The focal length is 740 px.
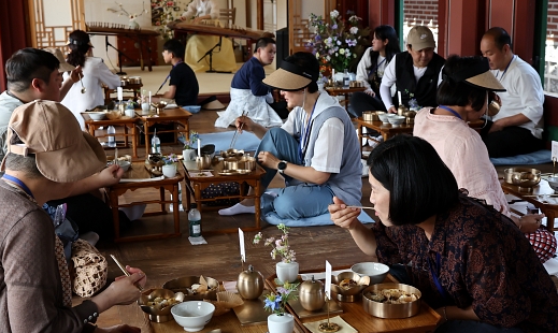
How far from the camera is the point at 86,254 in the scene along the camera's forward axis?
260 cm

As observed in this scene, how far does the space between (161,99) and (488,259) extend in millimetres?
5802

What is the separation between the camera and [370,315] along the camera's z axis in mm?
2424

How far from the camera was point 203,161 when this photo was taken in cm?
470

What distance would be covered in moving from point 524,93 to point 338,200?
4.24 m

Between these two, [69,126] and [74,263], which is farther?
[74,263]

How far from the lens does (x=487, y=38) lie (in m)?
6.37

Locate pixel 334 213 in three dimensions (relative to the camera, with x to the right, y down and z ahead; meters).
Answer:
(0.20, 0.17, 2.69)

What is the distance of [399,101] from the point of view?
24.0 ft

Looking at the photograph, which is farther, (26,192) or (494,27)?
(494,27)

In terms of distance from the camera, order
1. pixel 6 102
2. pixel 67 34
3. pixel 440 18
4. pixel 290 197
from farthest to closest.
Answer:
pixel 67 34, pixel 440 18, pixel 290 197, pixel 6 102

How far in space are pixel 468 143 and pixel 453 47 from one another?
4.36m

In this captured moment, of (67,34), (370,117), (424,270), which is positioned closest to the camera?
(424,270)

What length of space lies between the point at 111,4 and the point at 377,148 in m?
12.4

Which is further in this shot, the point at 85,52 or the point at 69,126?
the point at 85,52

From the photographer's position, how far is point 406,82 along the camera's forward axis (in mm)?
7080

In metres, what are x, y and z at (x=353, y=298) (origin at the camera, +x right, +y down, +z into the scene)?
(0.25, 0.45, 2.54)

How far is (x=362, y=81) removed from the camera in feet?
27.9

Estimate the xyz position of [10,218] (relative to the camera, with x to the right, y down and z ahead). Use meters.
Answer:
(-0.69, 0.13, 1.91)

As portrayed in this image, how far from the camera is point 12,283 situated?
1881mm

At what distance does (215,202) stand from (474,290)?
3009mm

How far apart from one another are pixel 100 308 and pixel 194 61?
11632mm

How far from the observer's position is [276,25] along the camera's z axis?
13223 mm
